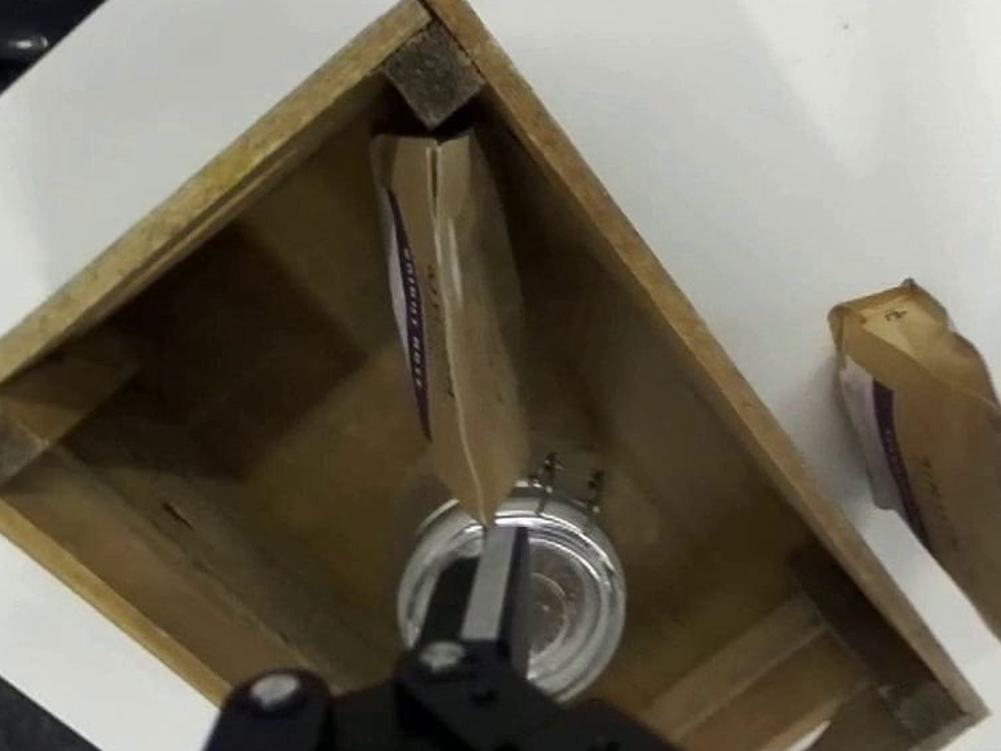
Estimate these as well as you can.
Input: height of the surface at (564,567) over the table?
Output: 103 millimetres
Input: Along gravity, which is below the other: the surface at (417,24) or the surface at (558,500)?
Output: The surface at (558,500)
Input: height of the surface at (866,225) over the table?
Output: 0 millimetres
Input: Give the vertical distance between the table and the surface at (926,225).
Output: 0 millimetres
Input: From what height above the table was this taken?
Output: 436 millimetres
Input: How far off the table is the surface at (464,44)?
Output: 143 millimetres
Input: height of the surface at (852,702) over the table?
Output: 94 millimetres
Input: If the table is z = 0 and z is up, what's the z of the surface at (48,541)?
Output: 128 millimetres
